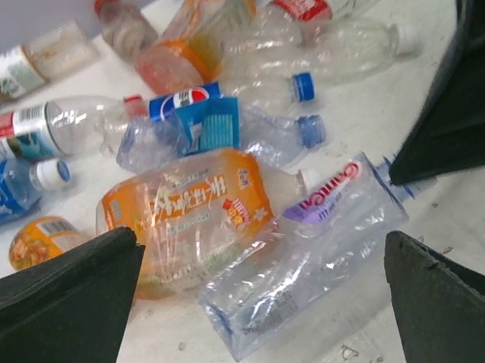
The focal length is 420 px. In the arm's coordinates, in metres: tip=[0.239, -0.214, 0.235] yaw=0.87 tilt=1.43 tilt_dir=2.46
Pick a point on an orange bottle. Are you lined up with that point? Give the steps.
Orange bottle: at (186, 208)
Where the gripper would land if it went straight down: (314, 352)
Gap right in the picture: about -0.098 m
Gap up in the picture: about 0.105 m
Picture right, in the arm's axes = (cos(yaw), sin(yaw)) = (cos(0.87), sin(0.87)) = (0.645, 0.764)
Picture up, in the arm's axes = (-sin(yaw), cos(yaw)) = (-0.764, 0.645)
Move = gap right * picture right + gap up * picture up = -0.098 * (0.645, 0.764) + 0.105 * (-0.764, 0.645) = (-0.143, -0.007) m
Target = tip + move = (0.239, -0.214) + (-0.143, -0.007) = (0.096, -0.221) m
Distance to move = sqrt((-0.143)^2 + (-0.007)^2) = 0.143 m
Lined up (within 0.02 m)? 0.143 >= 0.02, so no
